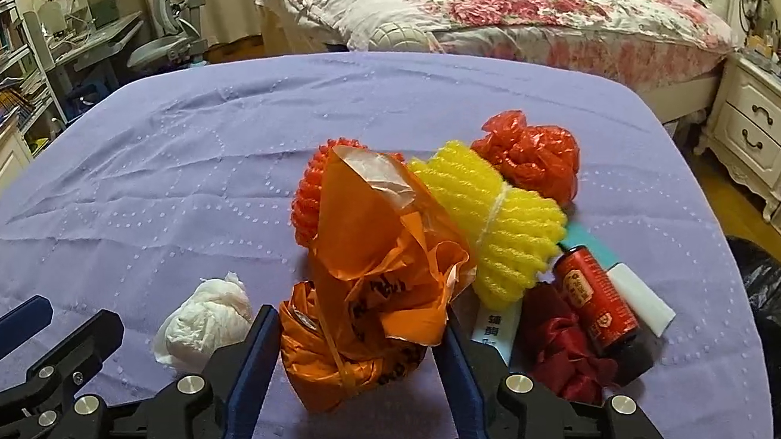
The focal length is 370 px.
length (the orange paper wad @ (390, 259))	7.4 centimeters
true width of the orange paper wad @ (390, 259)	4.2 centimeters
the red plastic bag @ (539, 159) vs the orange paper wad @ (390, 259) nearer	The orange paper wad
